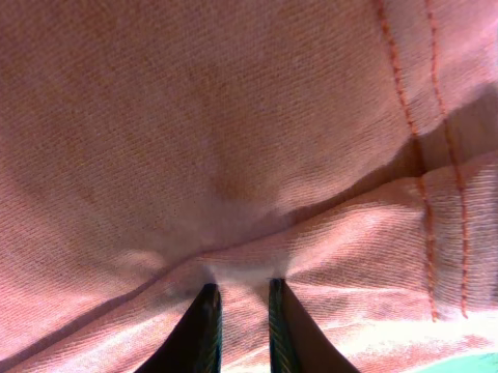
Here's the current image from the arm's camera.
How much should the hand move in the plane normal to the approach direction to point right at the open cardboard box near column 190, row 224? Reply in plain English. I can't answer that: there isn't an open cardboard box in the photo.
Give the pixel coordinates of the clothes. column 173, row 135
